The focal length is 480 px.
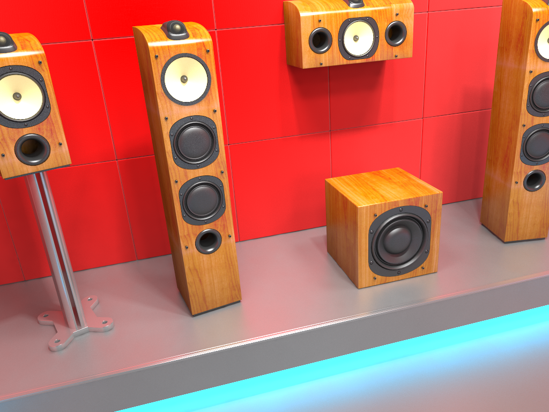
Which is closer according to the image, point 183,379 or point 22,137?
point 22,137

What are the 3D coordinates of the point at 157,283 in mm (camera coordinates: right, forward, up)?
(-506, 2064, -336)

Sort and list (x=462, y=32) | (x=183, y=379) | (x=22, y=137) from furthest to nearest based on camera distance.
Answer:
(x=462, y=32) → (x=183, y=379) → (x=22, y=137)

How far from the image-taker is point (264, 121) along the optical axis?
2.20 metres

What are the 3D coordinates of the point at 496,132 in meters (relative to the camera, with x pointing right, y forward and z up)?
(1.00, 2.14, 0.33)

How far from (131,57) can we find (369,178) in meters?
1.12

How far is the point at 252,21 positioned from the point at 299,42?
263 millimetres

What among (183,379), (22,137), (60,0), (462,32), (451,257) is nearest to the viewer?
(22,137)

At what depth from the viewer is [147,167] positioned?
7.00ft

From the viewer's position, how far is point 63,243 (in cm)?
165

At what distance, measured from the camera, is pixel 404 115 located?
93.5 inches

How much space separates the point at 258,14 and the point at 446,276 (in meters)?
1.35

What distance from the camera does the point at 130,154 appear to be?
6.87 feet

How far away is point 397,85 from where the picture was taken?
90.9 inches

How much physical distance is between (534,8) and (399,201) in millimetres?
893

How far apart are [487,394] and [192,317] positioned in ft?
3.62

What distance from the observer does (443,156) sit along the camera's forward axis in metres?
2.52

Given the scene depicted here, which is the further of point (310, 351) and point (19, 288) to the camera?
point (19, 288)

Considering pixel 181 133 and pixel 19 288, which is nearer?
pixel 181 133

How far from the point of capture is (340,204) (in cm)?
195

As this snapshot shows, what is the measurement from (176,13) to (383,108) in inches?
41.8

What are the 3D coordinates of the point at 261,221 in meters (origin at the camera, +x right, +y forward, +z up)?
(-0.06, 2.38, -0.08)

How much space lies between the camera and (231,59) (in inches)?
81.3
